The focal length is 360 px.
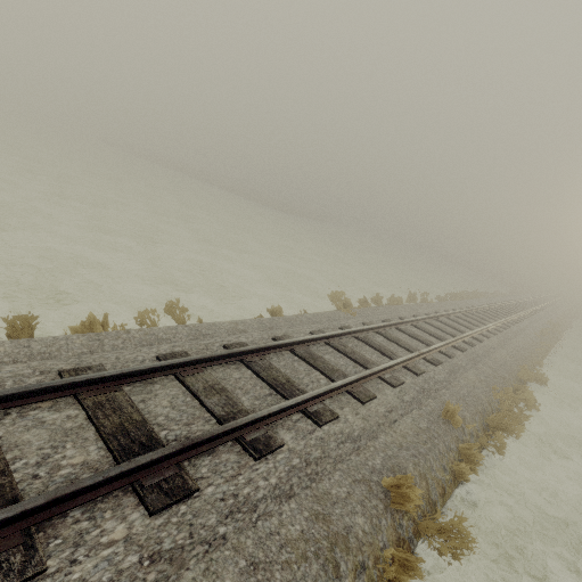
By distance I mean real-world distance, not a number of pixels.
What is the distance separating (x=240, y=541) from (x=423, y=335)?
34.0ft

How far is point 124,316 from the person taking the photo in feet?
31.4

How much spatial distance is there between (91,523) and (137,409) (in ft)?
5.05

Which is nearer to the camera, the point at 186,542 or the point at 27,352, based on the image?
the point at 186,542

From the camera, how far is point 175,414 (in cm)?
487

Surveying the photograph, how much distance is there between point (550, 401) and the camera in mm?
13664

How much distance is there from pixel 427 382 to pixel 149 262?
1067 centimetres

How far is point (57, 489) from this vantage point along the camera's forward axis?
3.16 meters

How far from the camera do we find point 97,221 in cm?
1694

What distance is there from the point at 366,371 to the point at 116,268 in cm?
928

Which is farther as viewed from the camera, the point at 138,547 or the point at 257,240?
the point at 257,240

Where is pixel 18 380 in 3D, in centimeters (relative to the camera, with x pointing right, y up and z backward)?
(-336, -111, -450)

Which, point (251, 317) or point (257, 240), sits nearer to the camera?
point (251, 317)

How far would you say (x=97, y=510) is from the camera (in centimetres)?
333

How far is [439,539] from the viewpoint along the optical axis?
489 cm

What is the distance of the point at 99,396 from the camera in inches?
182

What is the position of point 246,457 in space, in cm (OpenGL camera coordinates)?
(-56, -210, -456)

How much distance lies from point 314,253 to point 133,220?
1303 centimetres

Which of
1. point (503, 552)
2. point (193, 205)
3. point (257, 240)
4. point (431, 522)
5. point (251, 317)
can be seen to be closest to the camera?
point (431, 522)

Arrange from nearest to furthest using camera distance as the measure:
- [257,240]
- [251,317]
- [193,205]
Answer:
[251,317] → [257,240] → [193,205]
